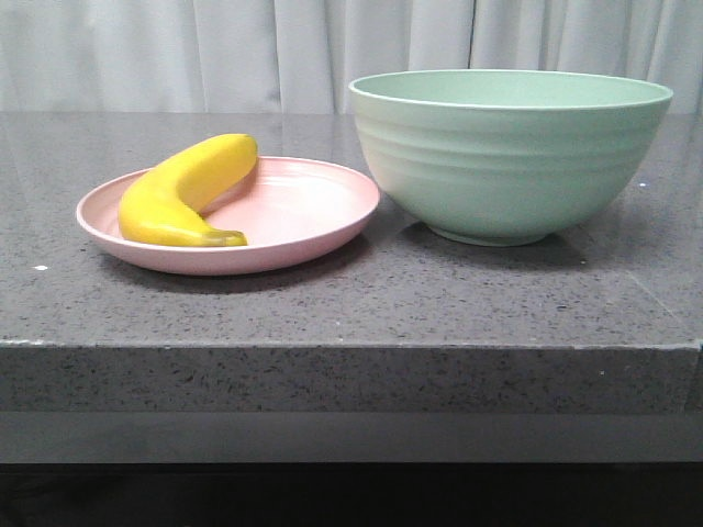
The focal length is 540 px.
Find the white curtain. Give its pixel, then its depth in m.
(56, 55), 0.805 m
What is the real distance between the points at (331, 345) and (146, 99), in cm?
72.2
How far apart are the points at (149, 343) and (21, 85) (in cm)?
77.1
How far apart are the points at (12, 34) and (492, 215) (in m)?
0.816
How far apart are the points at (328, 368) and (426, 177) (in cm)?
12.2
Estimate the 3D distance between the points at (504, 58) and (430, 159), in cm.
60.4
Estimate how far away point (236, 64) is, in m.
0.808
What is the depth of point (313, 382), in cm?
25.9
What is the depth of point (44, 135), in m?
0.854
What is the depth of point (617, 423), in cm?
29.3
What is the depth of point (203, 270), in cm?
28.7
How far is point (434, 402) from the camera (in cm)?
26.2
